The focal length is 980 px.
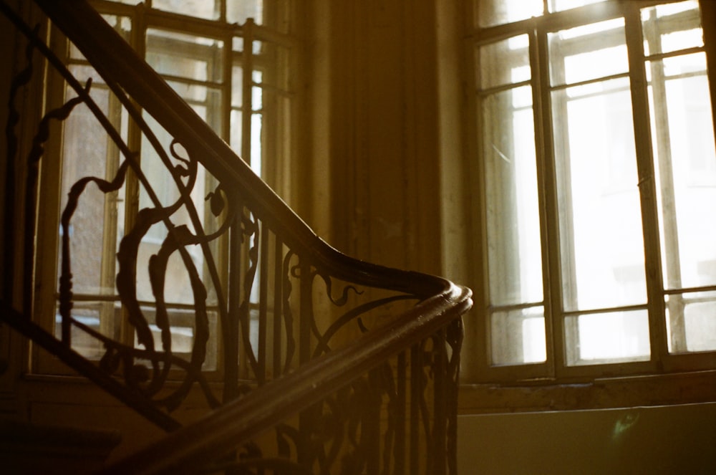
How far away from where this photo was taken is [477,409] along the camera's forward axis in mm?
4082

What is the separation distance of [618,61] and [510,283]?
3.53 feet

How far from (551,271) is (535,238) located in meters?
0.18

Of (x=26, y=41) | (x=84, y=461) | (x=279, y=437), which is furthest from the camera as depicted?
(x=26, y=41)

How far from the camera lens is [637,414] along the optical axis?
3.54 metres

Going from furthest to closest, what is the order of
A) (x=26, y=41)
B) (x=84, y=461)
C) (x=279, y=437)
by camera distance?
(x=26, y=41) > (x=279, y=437) > (x=84, y=461)

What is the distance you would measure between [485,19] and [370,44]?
57 centimetres

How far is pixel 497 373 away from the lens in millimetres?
4227

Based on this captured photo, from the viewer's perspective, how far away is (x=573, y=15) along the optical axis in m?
4.43

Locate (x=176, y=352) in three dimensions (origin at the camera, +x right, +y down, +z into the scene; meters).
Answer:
(-0.74, 0.47, 4.02)

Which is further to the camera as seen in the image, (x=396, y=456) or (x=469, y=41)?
(x=469, y=41)

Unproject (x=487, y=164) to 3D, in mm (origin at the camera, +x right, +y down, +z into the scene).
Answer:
(595, -334, 4500)

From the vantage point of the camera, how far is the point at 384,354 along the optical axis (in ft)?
6.79

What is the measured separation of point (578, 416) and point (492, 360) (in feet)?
2.33

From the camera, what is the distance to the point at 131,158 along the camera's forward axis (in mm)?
2193

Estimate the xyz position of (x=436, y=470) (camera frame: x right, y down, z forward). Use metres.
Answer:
(0.20, 0.59, 2.48)

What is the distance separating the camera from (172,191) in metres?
4.22

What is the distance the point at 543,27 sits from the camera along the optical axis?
448 cm

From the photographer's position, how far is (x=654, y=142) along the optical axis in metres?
4.14

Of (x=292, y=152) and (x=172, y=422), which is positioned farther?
(x=292, y=152)

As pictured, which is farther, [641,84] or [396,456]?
[641,84]

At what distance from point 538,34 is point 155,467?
136 inches

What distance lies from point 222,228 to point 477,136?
236 centimetres
